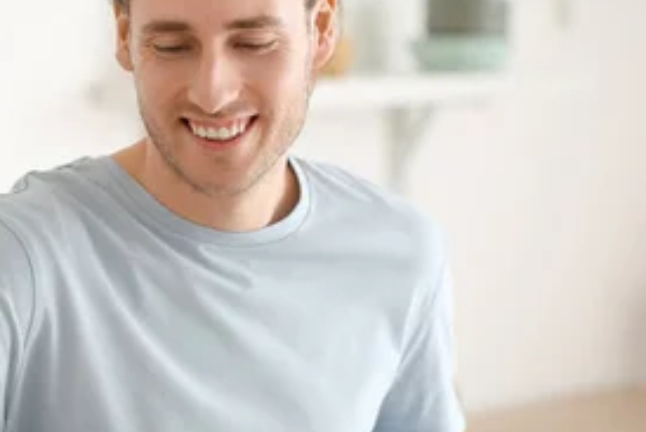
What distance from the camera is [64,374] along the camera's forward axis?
228 centimetres

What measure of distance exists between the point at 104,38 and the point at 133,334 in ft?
5.09

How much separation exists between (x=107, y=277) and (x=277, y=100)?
246 millimetres

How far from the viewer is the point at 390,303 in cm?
246

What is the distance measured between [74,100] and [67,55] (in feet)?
0.24

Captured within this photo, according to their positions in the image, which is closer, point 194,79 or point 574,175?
point 194,79

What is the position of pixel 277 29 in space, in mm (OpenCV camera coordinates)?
(-41, -165, 2187)

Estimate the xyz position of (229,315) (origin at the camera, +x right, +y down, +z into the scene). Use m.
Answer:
(-0.09, 0.09, 2.33)

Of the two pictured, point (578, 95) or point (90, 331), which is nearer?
point (90, 331)

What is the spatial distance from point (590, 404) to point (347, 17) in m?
0.96

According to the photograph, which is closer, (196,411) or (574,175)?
(196,411)

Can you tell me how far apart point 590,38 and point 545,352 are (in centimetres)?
63

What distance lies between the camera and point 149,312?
2314 mm

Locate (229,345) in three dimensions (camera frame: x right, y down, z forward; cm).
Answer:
(-9, 12, 233)

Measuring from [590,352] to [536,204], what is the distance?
0.36 meters

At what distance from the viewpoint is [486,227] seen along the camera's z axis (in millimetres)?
4659

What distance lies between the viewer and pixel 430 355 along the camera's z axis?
2524 mm

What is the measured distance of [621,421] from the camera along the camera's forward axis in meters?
4.51

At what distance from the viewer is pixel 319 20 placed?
237 cm

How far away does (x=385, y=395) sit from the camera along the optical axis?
2.50m

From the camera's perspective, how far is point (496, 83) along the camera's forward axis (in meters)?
4.29
